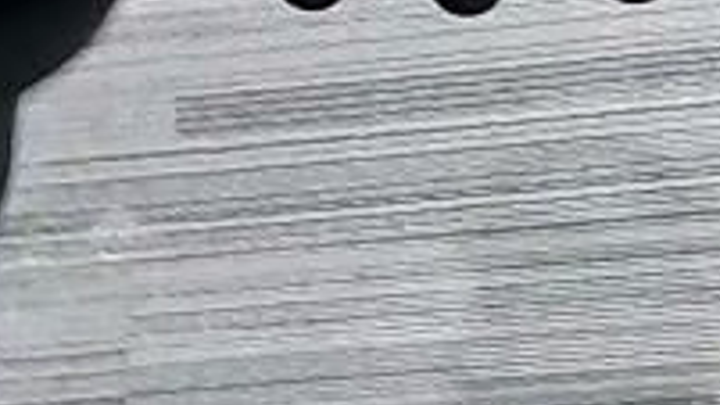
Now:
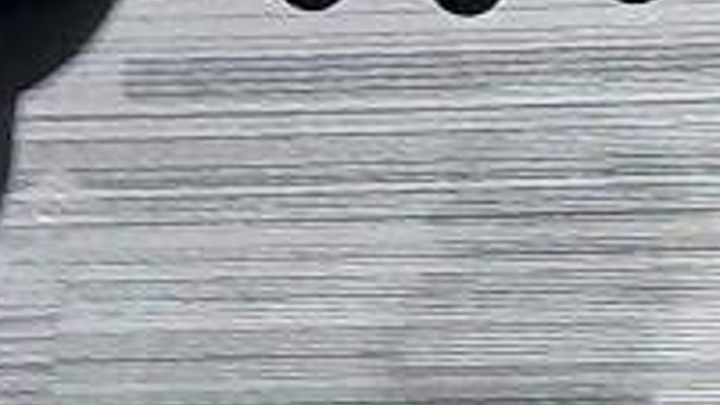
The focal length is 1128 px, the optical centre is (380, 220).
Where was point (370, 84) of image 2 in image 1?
[416, 105]
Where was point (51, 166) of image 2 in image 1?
[111, 205]
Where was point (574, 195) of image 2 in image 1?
[626, 201]
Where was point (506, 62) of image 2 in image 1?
[549, 75]
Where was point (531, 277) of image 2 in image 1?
[590, 285]
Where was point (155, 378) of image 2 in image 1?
out of view
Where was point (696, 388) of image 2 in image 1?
out of view
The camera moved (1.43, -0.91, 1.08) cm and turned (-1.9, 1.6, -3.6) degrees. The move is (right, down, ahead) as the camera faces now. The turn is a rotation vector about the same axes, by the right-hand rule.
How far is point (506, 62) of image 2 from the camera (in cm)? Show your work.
In image 1: (549, 75)
Lens distortion: small
Corrected for the turn = (549, 75) rotated by (1.9, -1.6, 3.6) degrees = (528, 47)
Parallax in x = 528 - 506 = 22 px
Pixels from centre = 528 - 380 = 148 px
Depth = (focal length * move right - pixels from centre * move ahead) / parallax = (1128 * 1.43 - 148 * 1.08) / 22 = (1613.04 - 159.84) / 22 = 1453.2 / 22 = 66.1 cm
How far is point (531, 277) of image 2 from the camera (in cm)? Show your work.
In image 1: (590, 285)
Lens distortion: small
Corrected for the turn = (590, 285) rotated by (1.9, -1.6, 3.6) degrees = (554, 259)
Parallax in x = 554 - 531 = 23 px
Pixels from centre = 554 - 380 = 174 px
Depth = (focal length * move right - pixels from centre * move ahead) / parallax = (1128 * 1.43 - 174 * 1.08) / 23 = (1613.04 - 187.92) / 23 = 1425.12 / 23 = 62.0 cm
